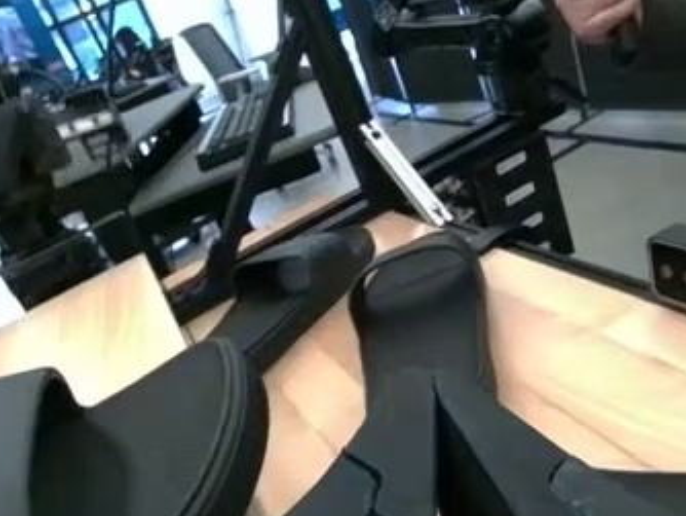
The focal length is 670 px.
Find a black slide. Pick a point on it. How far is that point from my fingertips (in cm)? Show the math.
Where the fingertips would meet: at (428, 393), depth ≈ 11.0 cm
Black slide: at (290, 282), depth ≈ 62.8 cm
Ahead = object depth - fingertip depth = 62.8 - 11.0 = 51.8 cm
Right of the fingertips ≈ -8.2 cm
Down from the fingertips ≈ -1.4 cm
Straight-line distance = √(ahead² + right² + down²) = √(51.8² + (-8.2)² + (-1.4)²) = 52.5 cm
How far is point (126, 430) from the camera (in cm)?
21.1
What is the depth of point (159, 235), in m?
1.022
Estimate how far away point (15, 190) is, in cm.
49.5
